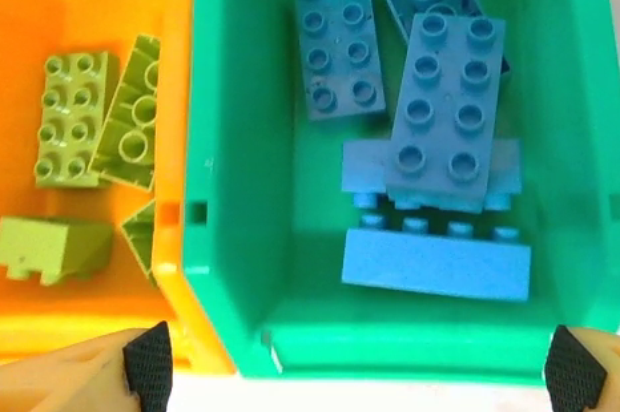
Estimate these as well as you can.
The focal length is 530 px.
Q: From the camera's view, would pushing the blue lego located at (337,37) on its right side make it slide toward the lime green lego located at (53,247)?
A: yes
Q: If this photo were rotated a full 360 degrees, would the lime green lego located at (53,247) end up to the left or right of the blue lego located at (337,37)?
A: left
